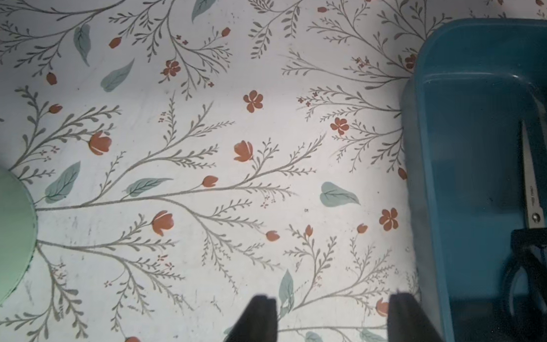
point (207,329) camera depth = 10 in
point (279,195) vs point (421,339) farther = point (279,195)
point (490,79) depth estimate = 10 in
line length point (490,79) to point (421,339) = 11 in
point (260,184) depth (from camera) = 10 in
